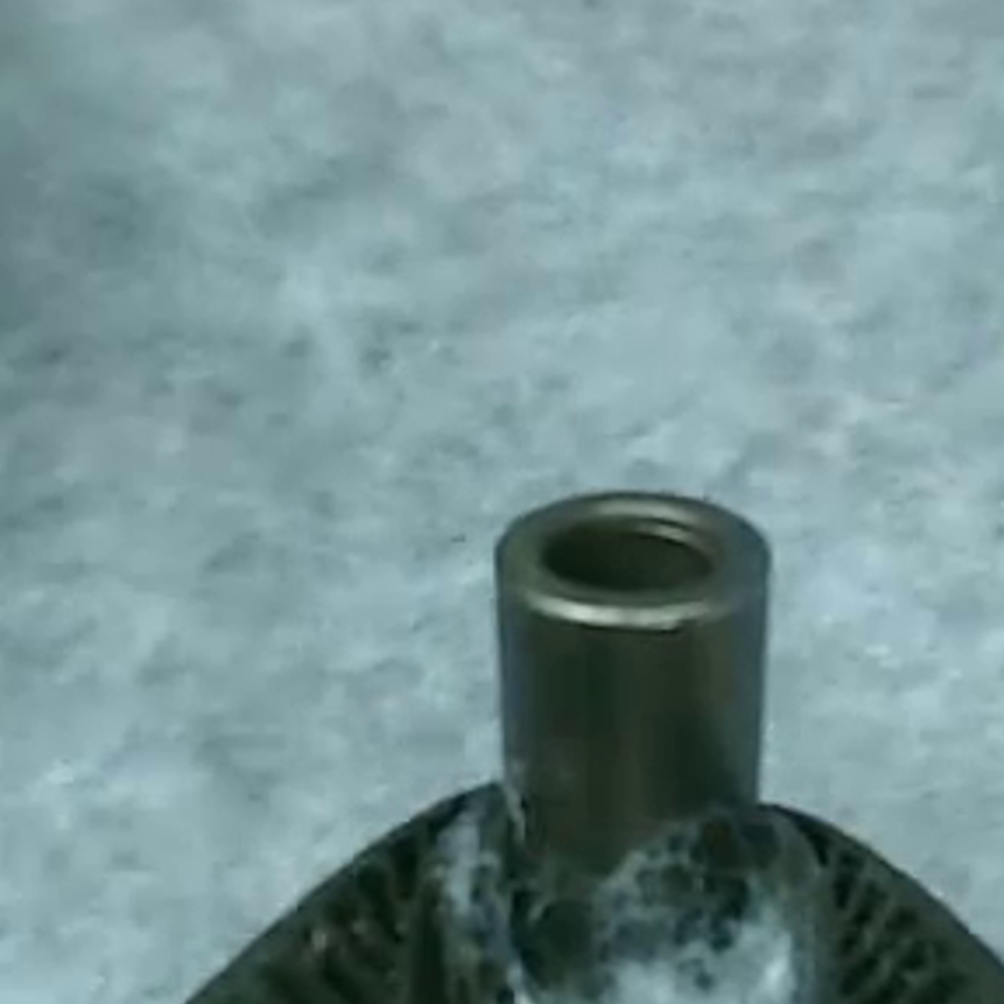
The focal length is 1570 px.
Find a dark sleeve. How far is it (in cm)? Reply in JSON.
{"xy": [627, 641], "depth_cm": 9.8}
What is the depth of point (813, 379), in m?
0.143
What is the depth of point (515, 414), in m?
0.146
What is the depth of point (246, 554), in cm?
14.9
